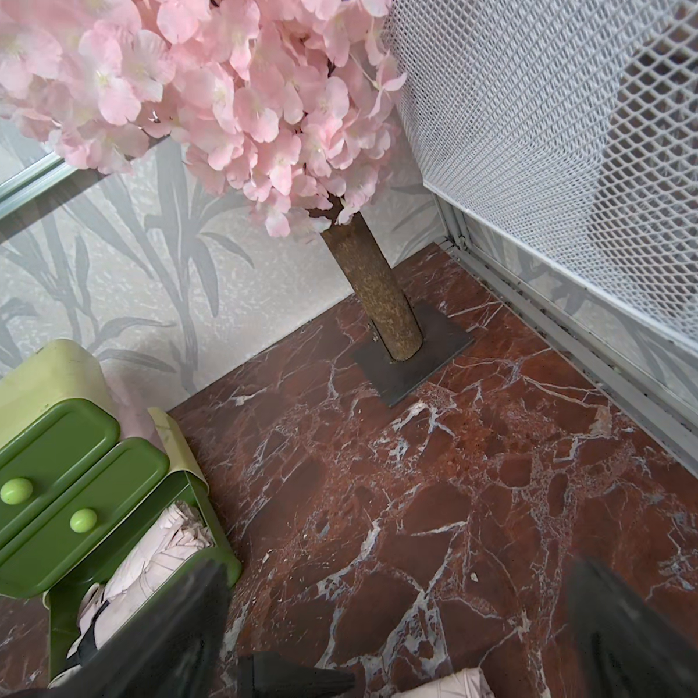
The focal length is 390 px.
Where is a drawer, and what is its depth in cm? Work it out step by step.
Pixel: (62, 534)
Edges: (55, 501), (95, 545)
Apparent size = √((95 - 55)² + (545 - 501)²) = 59 px
Physical size ≈ 7.1 cm
Distance = focal length · physical size / apparent size = 390 · 7.1 / 59 = 46.9 cm
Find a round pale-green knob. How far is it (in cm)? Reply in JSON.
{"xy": [15, 490], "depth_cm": 39.0}
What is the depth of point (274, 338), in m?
0.80
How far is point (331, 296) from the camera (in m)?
0.79
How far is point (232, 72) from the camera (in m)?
0.27
